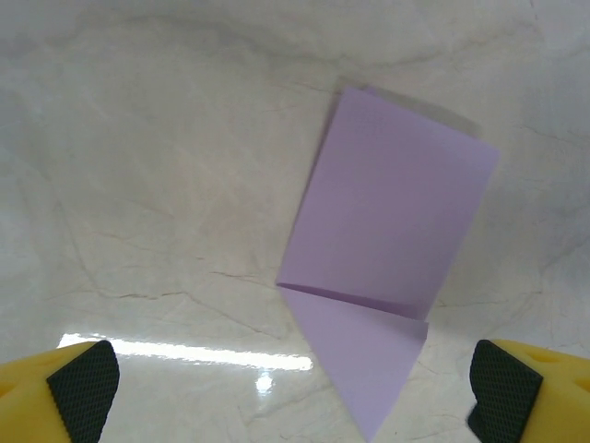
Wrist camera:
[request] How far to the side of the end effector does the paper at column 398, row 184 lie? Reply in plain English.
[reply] Approximately 6.1 centimeters to the right.
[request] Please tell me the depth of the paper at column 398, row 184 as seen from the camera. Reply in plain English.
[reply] Around 20.5 centimeters.
